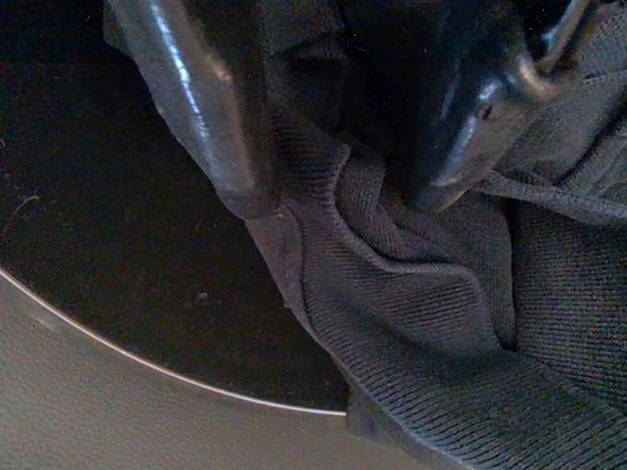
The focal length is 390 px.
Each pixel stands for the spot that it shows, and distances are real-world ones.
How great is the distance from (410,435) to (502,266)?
54 mm

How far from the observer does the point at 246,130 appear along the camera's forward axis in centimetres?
6.1

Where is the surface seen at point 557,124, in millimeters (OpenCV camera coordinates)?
(61, -29, 96)

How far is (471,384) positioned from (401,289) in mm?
29

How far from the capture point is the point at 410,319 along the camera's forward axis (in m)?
0.098

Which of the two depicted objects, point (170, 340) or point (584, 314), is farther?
point (170, 340)

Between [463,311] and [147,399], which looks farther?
[147,399]

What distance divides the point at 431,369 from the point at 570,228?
0.166 feet

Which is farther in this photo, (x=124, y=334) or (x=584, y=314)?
(x=124, y=334)

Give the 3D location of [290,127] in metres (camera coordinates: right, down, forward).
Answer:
(-0.005, -0.024, 0.082)

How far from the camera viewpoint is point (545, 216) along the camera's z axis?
0.105 meters

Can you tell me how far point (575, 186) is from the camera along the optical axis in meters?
0.093

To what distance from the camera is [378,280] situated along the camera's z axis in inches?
3.69

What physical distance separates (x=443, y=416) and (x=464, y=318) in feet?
0.084

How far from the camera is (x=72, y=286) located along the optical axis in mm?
122

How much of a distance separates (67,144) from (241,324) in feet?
0.270

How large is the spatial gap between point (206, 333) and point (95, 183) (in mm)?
62

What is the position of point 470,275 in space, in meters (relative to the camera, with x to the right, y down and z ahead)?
(0.042, 0.009, 0.104)

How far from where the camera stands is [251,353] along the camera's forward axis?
14.1cm

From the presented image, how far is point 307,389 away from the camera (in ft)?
0.482

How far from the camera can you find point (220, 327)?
13.8 centimetres
